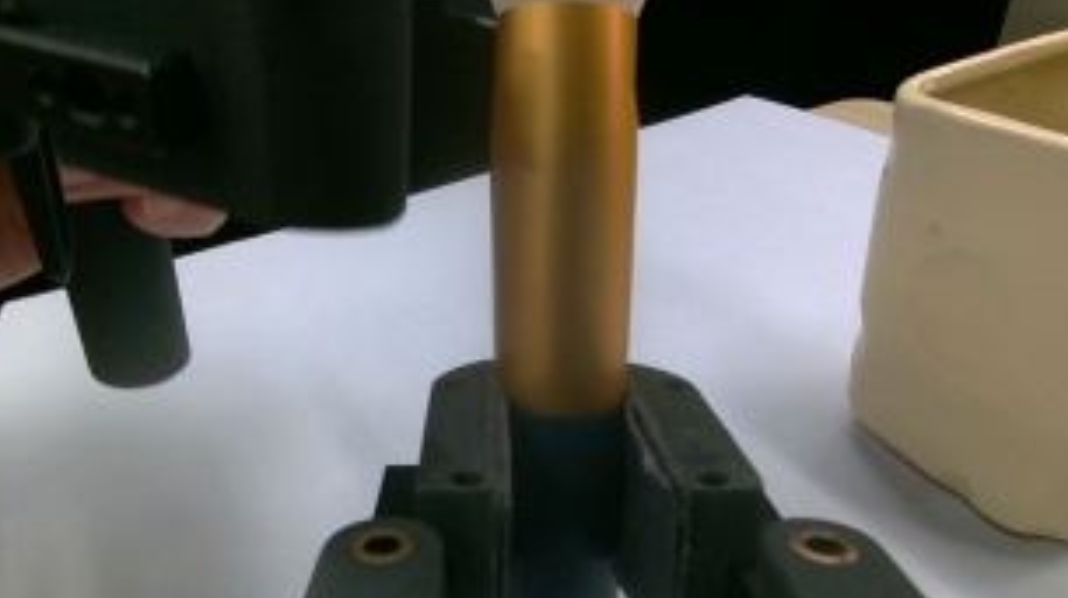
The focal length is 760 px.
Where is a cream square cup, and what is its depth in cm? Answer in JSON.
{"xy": [1045, 354], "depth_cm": 17.0}
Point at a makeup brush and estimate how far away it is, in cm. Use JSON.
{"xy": [565, 120], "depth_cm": 7.2}
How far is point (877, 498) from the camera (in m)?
0.224
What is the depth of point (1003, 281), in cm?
17.3
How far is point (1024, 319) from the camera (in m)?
0.172
